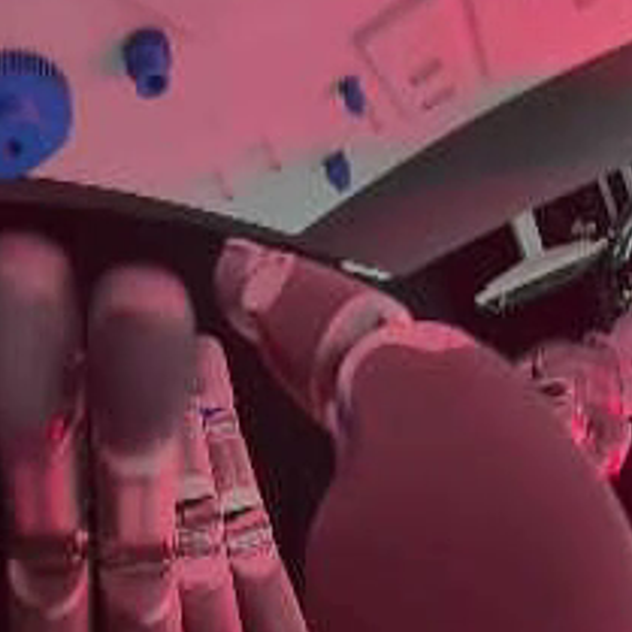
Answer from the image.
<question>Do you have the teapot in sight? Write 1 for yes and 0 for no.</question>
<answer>0</answer>
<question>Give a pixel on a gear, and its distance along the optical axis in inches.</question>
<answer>column 4, row 110, 5.5 inches</answer>
